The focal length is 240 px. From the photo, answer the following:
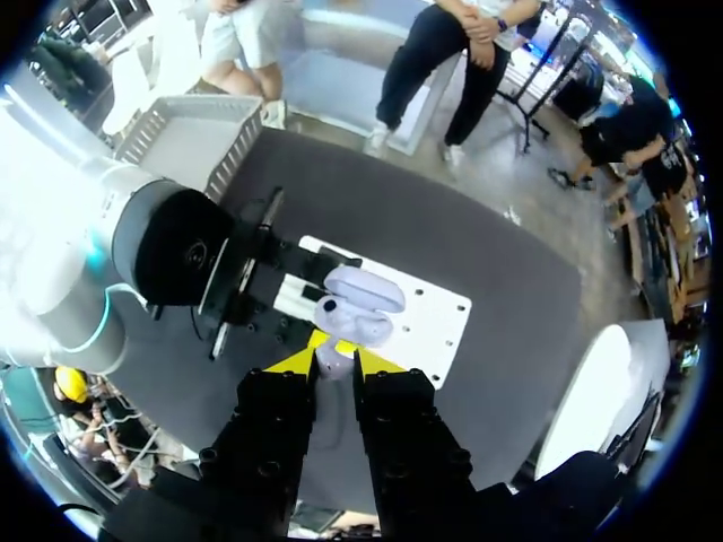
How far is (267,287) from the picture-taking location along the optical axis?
1.145 feet

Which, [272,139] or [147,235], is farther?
[272,139]

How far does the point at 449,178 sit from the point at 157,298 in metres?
1.363

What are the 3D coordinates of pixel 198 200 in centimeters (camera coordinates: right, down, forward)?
(-7.9, -3.4, 10.6)

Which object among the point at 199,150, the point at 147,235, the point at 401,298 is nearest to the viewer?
the point at 147,235

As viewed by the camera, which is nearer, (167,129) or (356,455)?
(356,455)

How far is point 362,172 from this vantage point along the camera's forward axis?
38.5 centimetres

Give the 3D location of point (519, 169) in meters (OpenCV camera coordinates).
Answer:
(1.144, -0.632, 1.204)

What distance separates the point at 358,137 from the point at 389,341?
1229 millimetres

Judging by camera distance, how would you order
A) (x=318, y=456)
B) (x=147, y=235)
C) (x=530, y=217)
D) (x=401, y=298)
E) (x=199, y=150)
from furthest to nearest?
(x=530, y=217) > (x=199, y=150) > (x=318, y=456) > (x=401, y=298) > (x=147, y=235)

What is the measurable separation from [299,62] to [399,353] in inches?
76.04

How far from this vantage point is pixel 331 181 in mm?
380

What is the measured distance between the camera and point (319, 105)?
1218 mm

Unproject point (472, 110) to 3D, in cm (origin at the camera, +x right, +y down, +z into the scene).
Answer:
(57.3, -70.8, 81.7)

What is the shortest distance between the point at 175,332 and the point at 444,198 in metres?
0.530

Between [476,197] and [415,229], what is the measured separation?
105.4 centimetres

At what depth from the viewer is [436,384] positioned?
0.328m

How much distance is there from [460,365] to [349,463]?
0.255m

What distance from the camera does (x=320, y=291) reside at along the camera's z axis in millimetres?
323

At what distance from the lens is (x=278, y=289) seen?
1.146ft

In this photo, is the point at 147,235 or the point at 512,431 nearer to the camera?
the point at 147,235

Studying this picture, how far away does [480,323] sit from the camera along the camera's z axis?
35.0 cm

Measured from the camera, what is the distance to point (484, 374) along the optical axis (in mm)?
334
